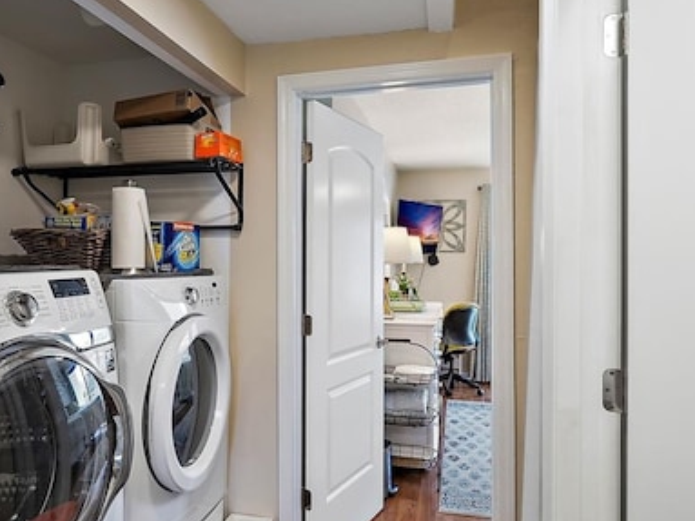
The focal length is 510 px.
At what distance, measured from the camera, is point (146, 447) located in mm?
1427

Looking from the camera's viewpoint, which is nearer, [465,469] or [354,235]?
[354,235]

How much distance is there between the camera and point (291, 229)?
204cm

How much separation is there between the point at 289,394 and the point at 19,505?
1.11 meters

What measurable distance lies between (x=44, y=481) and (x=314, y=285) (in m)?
1.24

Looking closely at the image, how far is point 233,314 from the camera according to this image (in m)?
2.07

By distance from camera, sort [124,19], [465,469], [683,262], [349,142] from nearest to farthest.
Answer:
1. [683,262]
2. [124,19]
3. [349,142]
4. [465,469]

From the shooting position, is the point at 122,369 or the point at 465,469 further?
the point at 465,469

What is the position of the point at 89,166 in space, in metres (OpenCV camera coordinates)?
(-1.03, -0.37, 1.92)

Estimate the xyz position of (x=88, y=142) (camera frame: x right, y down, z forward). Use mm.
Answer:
(-1011, -457, 1879)

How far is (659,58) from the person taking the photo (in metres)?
1.09

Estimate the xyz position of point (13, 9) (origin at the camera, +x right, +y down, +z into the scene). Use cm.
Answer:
(-122, -91, 174)

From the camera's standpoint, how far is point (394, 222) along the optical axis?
19.9ft

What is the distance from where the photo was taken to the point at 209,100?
2.05 metres

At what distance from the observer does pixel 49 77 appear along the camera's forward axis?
217 centimetres

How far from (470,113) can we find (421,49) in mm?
1992

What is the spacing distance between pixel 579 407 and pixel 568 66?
75 cm

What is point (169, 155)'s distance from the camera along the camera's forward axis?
187 centimetres

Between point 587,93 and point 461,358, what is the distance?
4.86m

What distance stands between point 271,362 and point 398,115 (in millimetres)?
2420

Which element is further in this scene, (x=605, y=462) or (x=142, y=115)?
(x=142, y=115)

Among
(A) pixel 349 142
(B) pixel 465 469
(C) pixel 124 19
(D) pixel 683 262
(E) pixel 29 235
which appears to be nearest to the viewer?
(D) pixel 683 262

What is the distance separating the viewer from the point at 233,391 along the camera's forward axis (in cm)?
207
